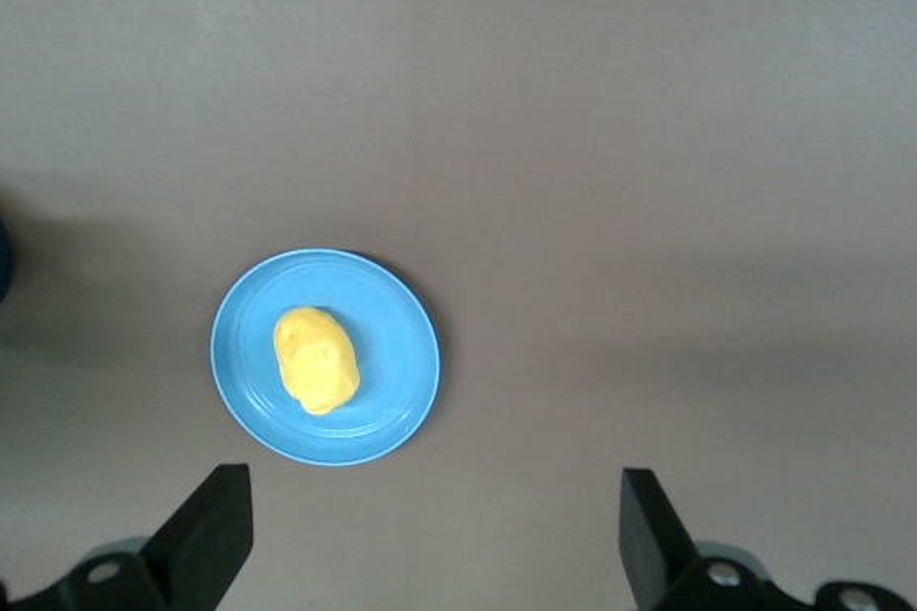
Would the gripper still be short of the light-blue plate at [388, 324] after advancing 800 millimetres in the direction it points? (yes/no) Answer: no
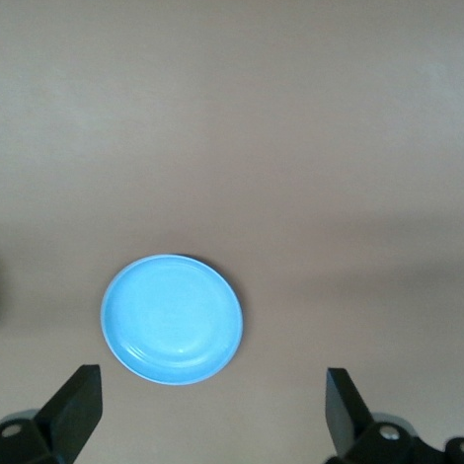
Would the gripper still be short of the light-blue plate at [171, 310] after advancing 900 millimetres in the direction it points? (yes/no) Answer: no
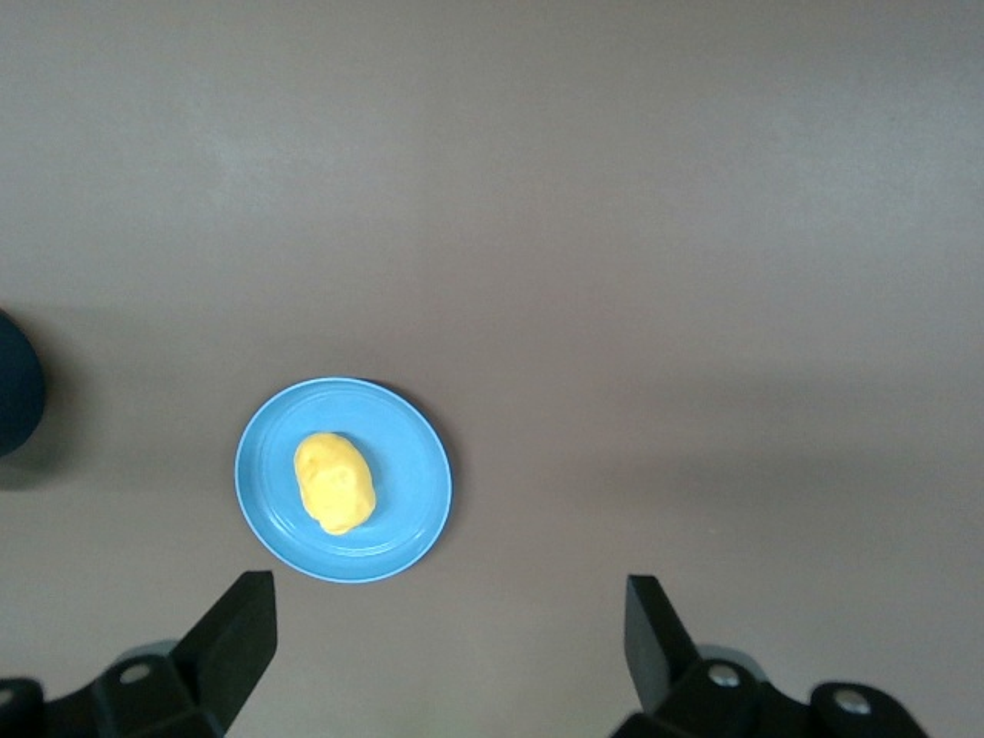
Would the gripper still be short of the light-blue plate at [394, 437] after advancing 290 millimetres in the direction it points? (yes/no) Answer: yes
